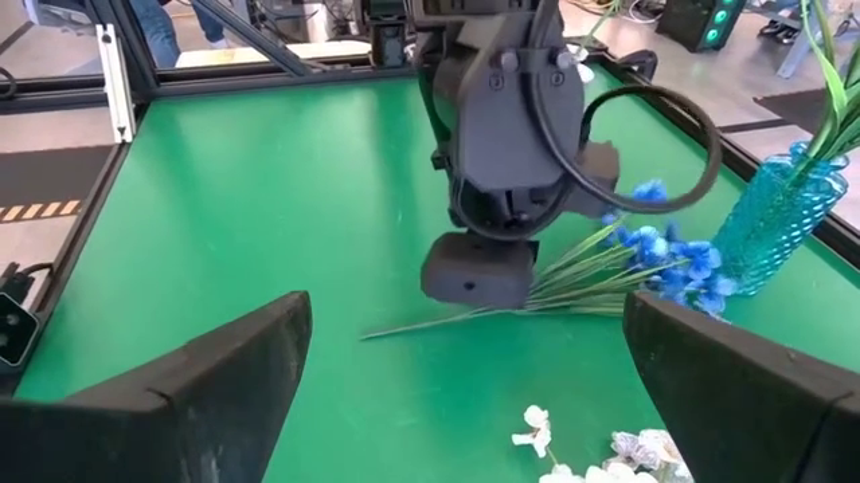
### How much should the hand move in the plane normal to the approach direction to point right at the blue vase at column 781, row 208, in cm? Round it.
Right 26 centimetres, down 4 centimetres

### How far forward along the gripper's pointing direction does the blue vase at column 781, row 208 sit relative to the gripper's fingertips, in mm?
About 223 millimetres

